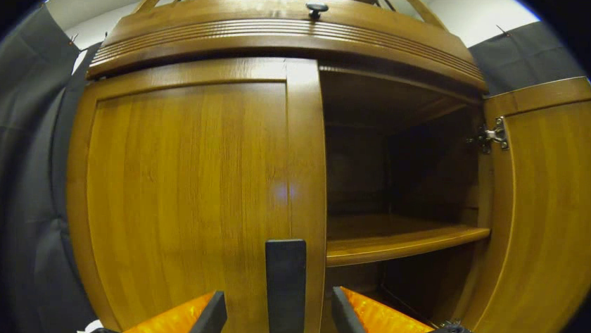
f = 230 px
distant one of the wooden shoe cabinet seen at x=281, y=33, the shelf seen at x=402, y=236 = The shelf
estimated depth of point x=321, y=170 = 20 centimetres
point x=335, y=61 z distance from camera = 22 centimetres
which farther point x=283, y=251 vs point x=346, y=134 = Point x=346, y=134
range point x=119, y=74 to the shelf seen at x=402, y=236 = 41 centimetres
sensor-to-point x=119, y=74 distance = 18 centimetres
